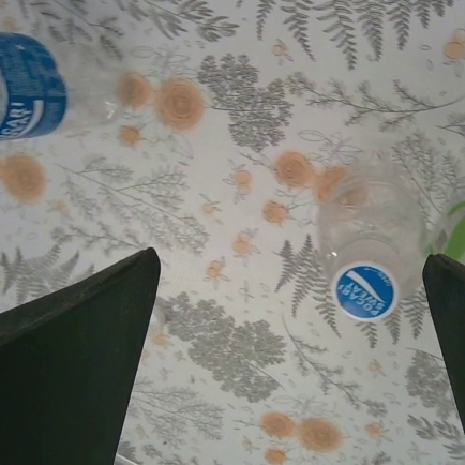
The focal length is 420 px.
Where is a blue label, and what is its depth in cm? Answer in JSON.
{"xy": [34, 85], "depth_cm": 25.0}
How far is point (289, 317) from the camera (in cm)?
37.0
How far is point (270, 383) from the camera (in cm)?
39.2
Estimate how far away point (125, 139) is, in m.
0.356
